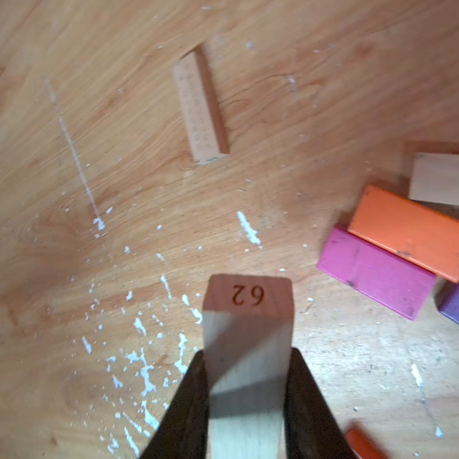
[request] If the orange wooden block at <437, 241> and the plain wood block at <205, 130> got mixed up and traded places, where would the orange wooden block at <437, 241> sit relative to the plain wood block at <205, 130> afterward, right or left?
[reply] left
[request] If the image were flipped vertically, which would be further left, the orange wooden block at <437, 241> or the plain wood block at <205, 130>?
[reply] the plain wood block
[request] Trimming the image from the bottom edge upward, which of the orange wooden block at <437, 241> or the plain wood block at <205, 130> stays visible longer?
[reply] the plain wood block
